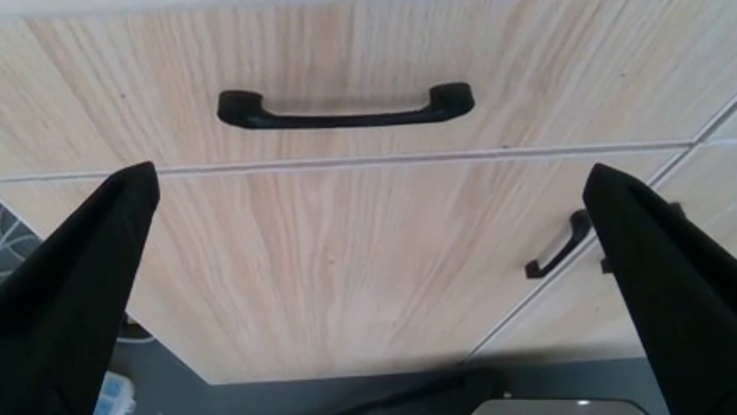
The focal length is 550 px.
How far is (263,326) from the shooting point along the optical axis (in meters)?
0.631

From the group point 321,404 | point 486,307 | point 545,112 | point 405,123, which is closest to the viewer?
point 405,123

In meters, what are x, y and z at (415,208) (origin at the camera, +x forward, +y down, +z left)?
(0.408, 0.000, -0.034)

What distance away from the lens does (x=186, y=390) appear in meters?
0.939

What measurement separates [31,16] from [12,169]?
128 millimetres

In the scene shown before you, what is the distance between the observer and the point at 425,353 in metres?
0.830

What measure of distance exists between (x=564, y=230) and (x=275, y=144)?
268 mm

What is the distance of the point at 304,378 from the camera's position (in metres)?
0.911

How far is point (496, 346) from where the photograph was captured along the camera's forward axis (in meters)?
0.837

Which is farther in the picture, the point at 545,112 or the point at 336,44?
the point at 545,112

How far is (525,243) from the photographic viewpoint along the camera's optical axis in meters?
0.491

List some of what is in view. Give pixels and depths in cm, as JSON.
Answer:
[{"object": "drawer handle", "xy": [344, 120], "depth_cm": 27.7}]

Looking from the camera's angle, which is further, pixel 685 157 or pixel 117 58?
pixel 685 157

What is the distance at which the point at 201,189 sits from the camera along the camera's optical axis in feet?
1.160

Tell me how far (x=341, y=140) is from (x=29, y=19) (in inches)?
6.42

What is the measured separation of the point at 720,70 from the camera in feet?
0.994

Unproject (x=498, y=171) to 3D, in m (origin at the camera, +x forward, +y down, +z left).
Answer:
(0.372, -0.024, -0.084)

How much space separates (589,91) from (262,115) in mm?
173
